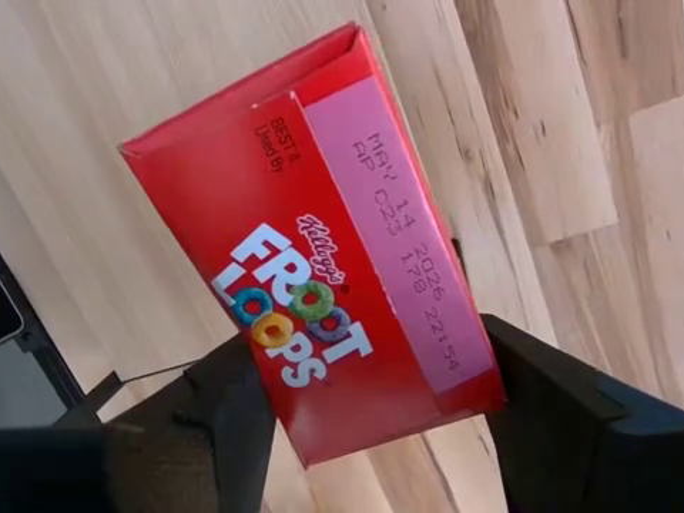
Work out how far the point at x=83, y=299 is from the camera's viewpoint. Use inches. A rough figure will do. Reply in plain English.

The point at x=83, y=299 appears at a camera distance of 10 inches.

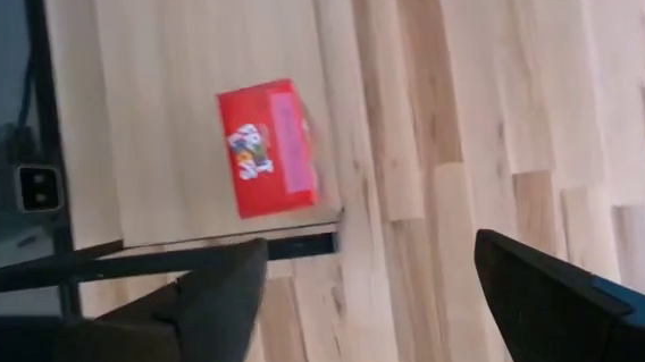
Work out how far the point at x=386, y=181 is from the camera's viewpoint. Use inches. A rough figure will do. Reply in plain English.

The point at x=386, y=181 appears at a camera distance of 14 inches.

